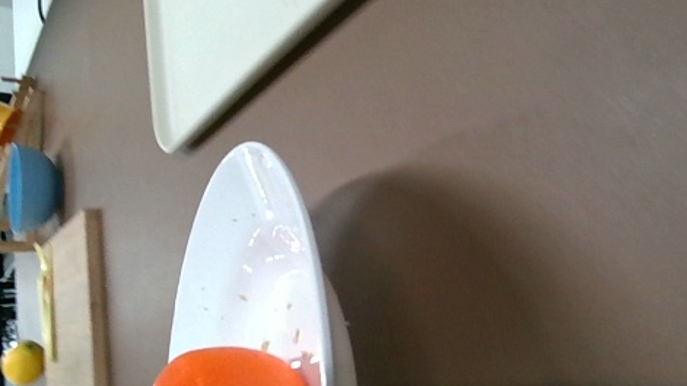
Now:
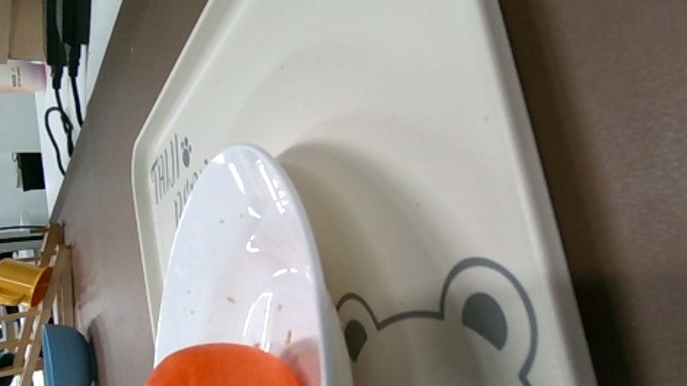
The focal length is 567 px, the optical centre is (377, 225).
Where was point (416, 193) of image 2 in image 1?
out of view
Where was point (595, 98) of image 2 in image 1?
out of view
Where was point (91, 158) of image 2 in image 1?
out of view
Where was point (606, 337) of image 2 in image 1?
out of view
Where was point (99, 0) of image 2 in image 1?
out of view
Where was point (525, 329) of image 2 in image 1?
out of view
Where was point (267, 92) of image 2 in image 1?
out of view
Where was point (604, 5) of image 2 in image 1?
out of view
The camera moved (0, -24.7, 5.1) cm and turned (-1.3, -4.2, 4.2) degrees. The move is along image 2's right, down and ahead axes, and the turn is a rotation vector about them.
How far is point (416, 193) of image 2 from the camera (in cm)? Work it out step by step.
In image 1: out of view, so can't triangulate
Estimated depth ≈ 17.2 cm
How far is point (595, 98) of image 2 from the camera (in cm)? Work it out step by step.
In image 1: out of view, so can't triangulate
Estimated depth ≈ 12.3 cm
